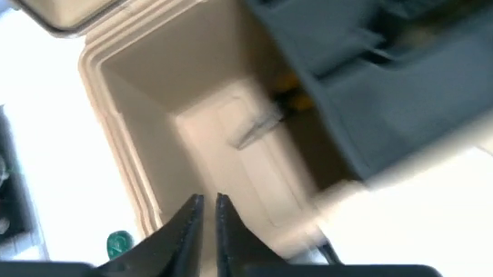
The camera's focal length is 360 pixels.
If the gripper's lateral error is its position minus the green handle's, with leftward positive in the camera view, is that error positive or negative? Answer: negative
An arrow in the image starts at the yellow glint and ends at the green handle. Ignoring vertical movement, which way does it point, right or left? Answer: left
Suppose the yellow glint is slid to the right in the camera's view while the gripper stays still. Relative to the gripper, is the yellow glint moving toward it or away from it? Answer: away from it
